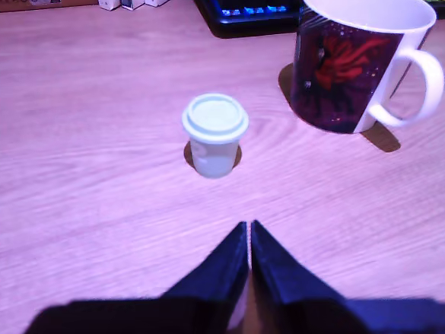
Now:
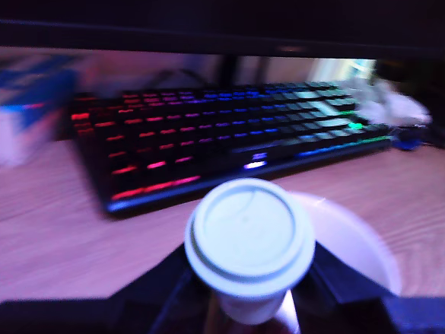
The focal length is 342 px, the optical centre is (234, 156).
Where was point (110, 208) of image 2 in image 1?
[220, 22]
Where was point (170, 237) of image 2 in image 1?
[262, 50]
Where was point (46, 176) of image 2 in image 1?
[176, 12]
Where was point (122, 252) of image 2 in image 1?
[227, 53]
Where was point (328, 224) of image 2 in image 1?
[388, 4]
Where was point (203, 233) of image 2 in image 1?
moved
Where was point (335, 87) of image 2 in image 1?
out of view
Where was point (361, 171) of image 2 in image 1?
out of view
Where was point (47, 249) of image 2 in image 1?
[178, 46]
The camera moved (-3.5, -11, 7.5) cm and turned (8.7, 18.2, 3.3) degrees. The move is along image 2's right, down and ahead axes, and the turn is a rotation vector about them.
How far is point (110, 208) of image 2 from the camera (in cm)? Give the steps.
Match in image 1: (220, 22)
Lens distortion: small
Without the rotation = (220, 22) rotated by (-8.7, -18.2, -3.3) degrees = (103, 77)
Parallax in y = 77 − 208 = -131 px
Pixels from centre = 77 − 156 = -79 px
Depth = (focal length × move down − pixels from centre × move ahead) ÷ parallax = (342 × (-11) − (-79) × 7.5) ÷ (-131) = (-3762 − (-592.5)) ÷ (-131) = -3169.5 ÷ (-131) = 24.2 cm
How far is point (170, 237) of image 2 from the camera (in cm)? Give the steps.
Match in image 1: (262, 50)
Lens distortion: small
Without the rotation = (262, 50) rotated by (-8.7, -18.2, -3.3) degrees = (148, 105)
Parallax in y = 105 − 237 = -132 px
Pixels from centre = 105 − 156 = -51 px
Depth = (focal length × move down − pixels from centre × move ahead) ÷ parallax = (342 × (-11) − (-51) × 7.5) ÷ (-132) = (-3762 − (-382.5)) ÷ (-132) = -3379.5 ÷ (-132) = 25.6 cm
